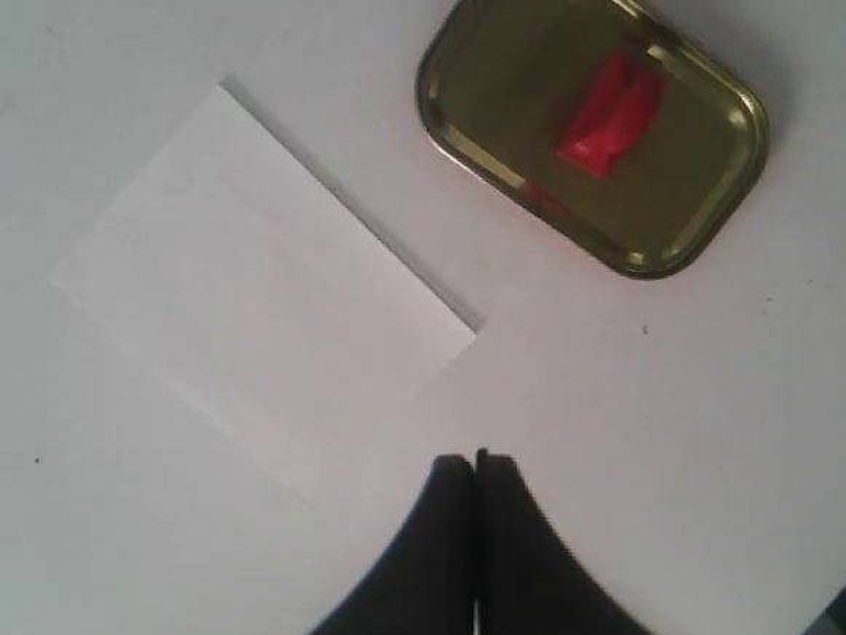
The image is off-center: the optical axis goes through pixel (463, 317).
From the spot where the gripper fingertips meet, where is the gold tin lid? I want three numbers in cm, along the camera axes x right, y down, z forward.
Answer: 1.6, -12.8, 15.9
